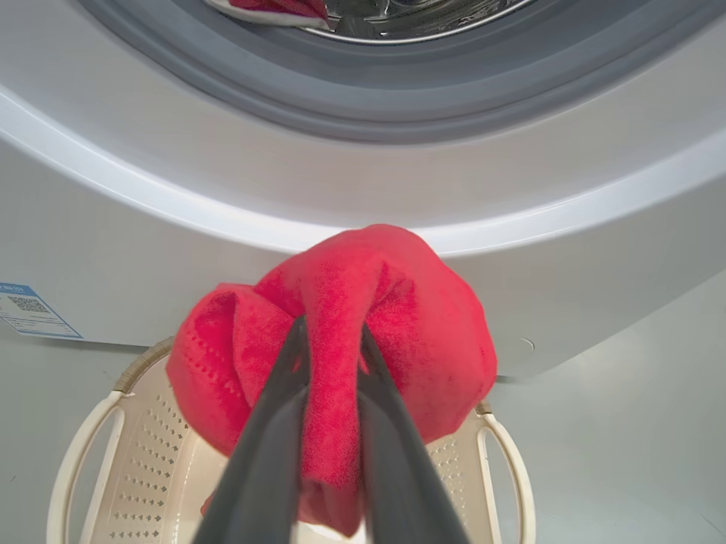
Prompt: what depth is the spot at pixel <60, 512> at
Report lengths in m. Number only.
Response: 0.185

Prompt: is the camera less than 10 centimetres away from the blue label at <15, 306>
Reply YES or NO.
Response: NO

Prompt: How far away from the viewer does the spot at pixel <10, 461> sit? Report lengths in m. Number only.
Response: 0.281

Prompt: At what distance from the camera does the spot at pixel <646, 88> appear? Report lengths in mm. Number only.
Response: 188

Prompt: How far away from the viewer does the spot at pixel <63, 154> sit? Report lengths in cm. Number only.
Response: 17.4

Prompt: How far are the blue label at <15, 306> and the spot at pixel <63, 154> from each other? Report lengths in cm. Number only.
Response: 18.8

